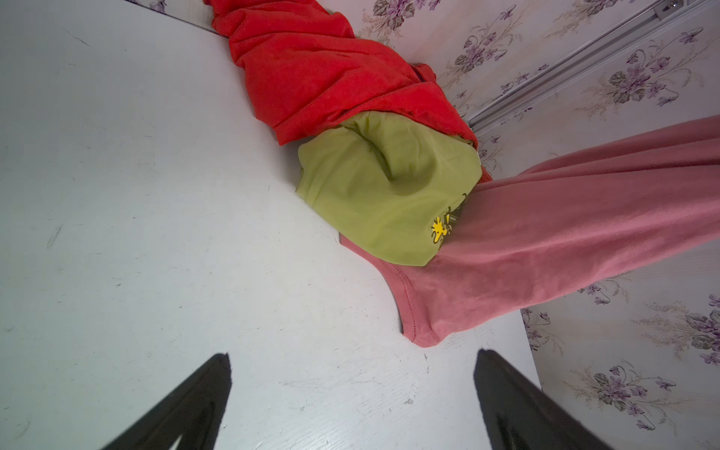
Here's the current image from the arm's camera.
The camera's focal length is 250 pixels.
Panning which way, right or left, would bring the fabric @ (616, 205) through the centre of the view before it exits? Right.
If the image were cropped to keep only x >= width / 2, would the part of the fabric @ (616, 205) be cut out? No.
